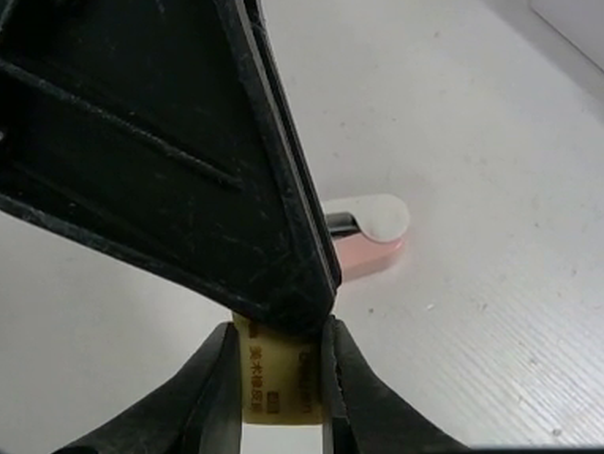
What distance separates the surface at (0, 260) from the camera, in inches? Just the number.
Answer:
13.5
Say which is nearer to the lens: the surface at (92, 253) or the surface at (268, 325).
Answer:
surface at (268, 325)
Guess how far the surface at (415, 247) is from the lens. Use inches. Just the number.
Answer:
13.0
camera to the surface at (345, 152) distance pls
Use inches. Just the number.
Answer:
14.0
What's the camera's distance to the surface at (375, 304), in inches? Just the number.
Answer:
12.6
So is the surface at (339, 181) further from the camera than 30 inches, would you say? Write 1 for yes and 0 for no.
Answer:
0
